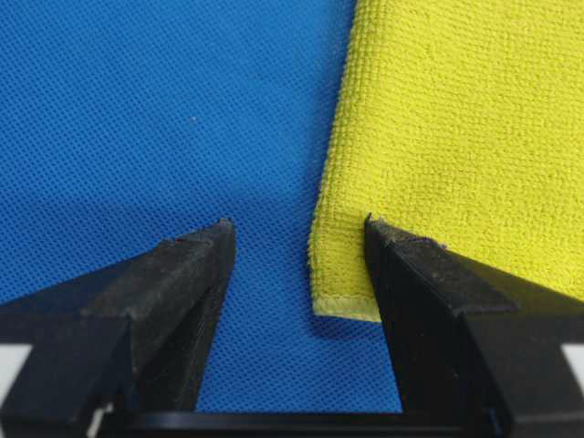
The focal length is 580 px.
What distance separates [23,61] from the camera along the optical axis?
161 millimetres

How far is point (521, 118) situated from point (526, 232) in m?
0.03

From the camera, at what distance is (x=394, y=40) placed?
16.5cm

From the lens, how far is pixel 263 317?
16.2 cm

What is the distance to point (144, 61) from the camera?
0.538 feet

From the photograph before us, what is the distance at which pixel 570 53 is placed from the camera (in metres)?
0.17

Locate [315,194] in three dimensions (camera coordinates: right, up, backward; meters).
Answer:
(0.010, 0.006, -0.165)

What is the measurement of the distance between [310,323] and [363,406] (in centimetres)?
2.8

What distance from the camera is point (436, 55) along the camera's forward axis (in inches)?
6.62

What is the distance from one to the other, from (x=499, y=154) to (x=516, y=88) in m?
0.02

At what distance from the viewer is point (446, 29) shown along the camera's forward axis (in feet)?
0.55

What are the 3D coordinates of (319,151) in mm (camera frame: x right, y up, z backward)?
(11, 18, -166)

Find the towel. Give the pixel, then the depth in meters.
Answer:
(456, 119), 0.168 meters

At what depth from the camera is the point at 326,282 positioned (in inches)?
6.18
